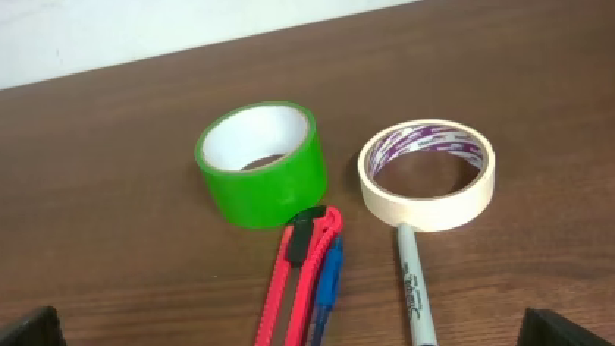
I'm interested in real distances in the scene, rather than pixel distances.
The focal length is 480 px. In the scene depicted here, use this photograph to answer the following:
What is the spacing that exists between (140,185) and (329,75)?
216 millimetres

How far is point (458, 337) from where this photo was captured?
25.3 centimetres

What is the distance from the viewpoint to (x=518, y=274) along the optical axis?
0.273m

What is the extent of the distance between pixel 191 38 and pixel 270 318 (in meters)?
0.441

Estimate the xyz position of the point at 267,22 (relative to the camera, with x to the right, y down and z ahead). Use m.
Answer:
(-0.050, -0.191, 0.598)

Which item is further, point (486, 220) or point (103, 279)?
point (103, 279)

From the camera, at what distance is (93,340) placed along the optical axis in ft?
0.972

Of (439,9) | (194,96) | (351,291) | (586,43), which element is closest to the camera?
(351,291)

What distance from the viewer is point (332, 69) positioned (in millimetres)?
498

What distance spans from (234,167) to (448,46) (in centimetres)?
25.8

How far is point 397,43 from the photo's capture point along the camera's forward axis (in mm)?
512

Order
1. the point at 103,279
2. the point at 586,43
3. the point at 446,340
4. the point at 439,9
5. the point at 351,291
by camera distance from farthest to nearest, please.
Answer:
the point at 439,9, the point at 586,43, the point at 103,279, the point at 351,291, the point at 446,340

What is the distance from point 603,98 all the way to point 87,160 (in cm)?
45.7

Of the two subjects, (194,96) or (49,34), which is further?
(49,34)

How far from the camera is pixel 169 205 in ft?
1.252

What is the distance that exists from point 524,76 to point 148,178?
341mm

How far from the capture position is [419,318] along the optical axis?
254mm

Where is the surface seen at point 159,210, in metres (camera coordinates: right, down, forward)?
(-0.119, 0.030, 0.379)

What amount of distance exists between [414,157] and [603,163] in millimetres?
125

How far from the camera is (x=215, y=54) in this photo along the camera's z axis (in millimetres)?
585

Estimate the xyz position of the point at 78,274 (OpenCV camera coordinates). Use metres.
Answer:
(-0.166, 0.074, 0.342)

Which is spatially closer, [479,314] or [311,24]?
[479,314]

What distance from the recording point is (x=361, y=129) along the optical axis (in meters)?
0.406
